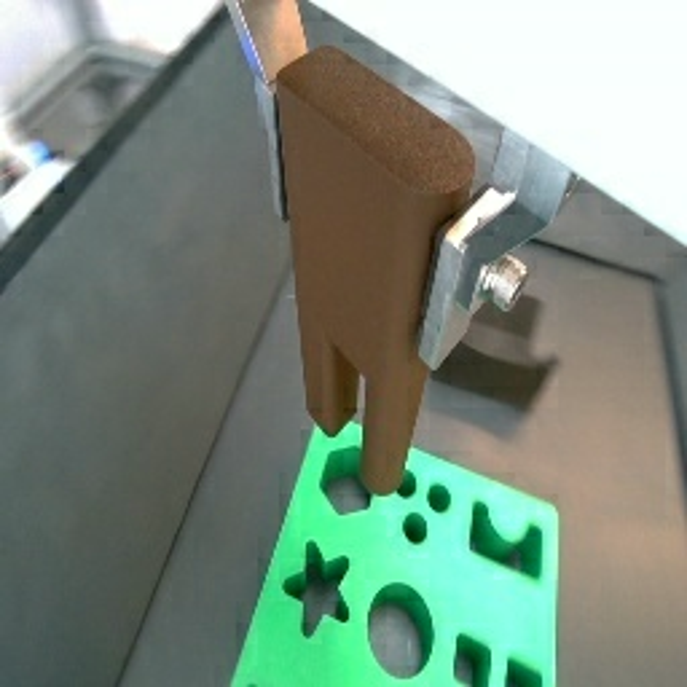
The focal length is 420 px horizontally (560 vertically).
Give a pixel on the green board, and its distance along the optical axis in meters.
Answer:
(454,597), 0.340 meters

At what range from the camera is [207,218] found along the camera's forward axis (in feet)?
1.578

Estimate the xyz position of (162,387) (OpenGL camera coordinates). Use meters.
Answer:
(-0.170, -0.030, -0.411)

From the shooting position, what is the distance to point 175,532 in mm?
399

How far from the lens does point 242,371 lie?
490 millimetres

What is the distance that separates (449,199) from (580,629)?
1.309 ft

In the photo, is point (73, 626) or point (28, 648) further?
point (73, 626)

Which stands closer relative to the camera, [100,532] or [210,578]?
[100,532]

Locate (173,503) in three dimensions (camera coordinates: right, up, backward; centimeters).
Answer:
(-15.6, -11.3, -40.1)

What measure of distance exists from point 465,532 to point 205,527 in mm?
246

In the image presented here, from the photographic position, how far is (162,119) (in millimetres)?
455

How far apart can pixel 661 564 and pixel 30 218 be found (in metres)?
0.635

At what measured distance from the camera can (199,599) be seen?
0.380m

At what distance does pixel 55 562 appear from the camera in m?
0.324

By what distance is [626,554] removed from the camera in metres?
0.409

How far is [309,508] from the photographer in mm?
370

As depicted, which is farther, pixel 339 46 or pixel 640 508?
pixel 339 46

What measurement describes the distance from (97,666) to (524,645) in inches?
13.35
